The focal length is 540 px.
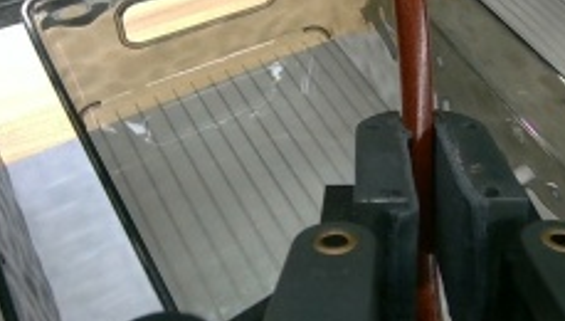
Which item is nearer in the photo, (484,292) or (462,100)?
(484,292)

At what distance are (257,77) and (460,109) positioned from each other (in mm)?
117

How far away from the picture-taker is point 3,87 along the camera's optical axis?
296mm

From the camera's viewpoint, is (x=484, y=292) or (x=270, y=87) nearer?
(x=484, y=292)

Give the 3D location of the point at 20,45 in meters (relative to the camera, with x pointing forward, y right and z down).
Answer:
(0.309, -0.138, -0.062)

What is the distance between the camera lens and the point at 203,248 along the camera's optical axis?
0.252 meters

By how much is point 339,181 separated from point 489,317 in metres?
0.201

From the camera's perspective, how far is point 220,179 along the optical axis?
271 millimetres

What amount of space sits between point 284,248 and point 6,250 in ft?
0.364

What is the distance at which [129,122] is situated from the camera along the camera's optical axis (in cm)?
28.5

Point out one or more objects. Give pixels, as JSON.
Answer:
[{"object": "curved wooden spoon", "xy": [410, 8]}]

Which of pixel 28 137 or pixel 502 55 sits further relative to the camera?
pixel 28 137

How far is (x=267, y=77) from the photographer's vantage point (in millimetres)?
307

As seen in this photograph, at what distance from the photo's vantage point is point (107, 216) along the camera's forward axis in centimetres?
26.1

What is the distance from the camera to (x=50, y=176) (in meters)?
0.270

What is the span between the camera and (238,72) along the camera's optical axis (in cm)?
30.7

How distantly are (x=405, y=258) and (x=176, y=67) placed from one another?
24.1 centimetres

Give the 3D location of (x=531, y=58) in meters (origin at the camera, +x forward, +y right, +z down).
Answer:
(0.233, 0.116, -0.048)
